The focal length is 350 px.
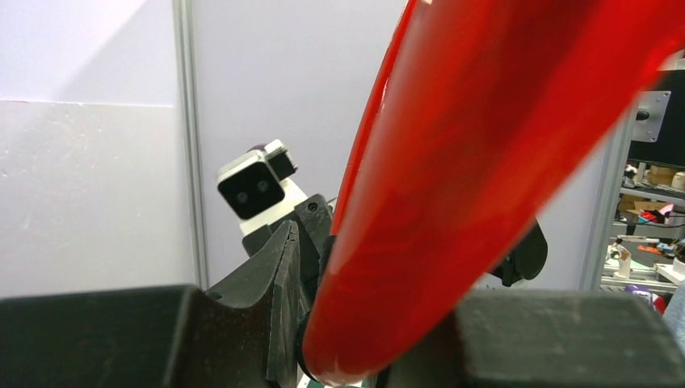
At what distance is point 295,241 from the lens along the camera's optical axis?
0.13 meters

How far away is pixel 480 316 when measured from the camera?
3.4cm

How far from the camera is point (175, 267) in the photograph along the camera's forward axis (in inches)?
37.30

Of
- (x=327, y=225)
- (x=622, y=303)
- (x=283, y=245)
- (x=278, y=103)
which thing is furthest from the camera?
(x=278, y=103)

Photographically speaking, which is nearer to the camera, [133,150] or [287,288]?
[287,288]

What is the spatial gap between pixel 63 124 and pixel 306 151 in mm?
500

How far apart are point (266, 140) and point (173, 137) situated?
24.2 cm

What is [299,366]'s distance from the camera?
107 mm

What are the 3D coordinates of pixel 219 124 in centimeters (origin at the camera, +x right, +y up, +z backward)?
(-33.4, 19.2, -94.4)

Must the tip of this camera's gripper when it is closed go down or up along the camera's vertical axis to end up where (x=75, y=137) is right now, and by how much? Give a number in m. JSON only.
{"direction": "up", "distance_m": 0.125}

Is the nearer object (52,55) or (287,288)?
(287,288)

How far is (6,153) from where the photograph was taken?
1.767 ft

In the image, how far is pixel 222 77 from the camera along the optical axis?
3.003ft

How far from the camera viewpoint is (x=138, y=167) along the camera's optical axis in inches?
31.39

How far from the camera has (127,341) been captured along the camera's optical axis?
31mm

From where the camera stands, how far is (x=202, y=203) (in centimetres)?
100.5

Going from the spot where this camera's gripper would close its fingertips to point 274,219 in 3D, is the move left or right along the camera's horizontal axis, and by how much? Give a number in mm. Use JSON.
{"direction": "left", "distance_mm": 50}

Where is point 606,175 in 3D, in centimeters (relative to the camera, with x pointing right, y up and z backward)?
(58.1, 4.2, -76.1)

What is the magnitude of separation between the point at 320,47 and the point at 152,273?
694mm

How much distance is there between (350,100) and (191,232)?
58.5 centimetres

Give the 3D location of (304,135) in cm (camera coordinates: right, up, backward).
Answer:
(-9.9, 15.3, -90.1)

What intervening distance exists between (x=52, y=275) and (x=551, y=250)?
104.0cm

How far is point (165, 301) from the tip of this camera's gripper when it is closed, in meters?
0.12

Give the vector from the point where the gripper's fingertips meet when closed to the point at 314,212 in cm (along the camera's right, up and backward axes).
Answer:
(-1.7, 0.6, -10.1)

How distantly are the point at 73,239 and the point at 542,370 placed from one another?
821 millimetres

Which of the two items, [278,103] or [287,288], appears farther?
[278,103]

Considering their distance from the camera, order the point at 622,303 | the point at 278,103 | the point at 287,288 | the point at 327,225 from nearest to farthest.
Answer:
the point at 622,303 → the point at 287,288 → the point at 327,225 → the point at 278,103
